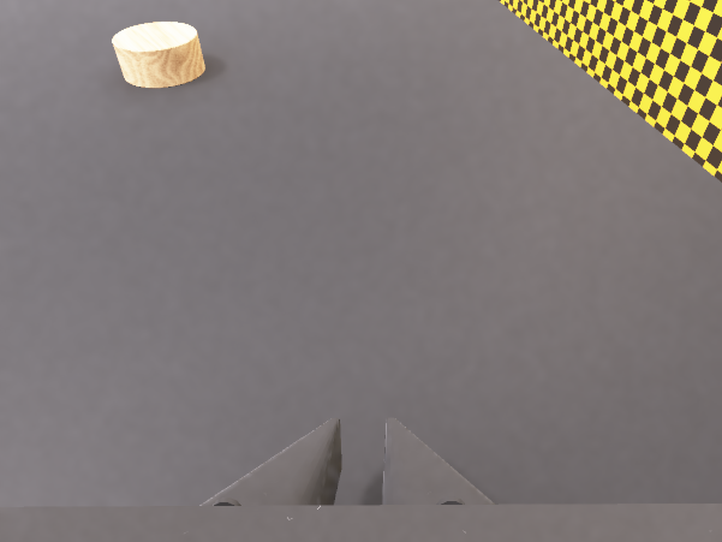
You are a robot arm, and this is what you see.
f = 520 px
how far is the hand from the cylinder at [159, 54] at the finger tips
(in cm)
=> 27.8 cm
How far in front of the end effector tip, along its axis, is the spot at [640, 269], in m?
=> 0.083 m
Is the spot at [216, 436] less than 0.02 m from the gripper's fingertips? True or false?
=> false
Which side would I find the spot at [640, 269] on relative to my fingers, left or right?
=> right
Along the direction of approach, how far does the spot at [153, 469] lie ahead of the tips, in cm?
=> 1.0 cm
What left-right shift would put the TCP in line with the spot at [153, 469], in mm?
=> left 60 mm
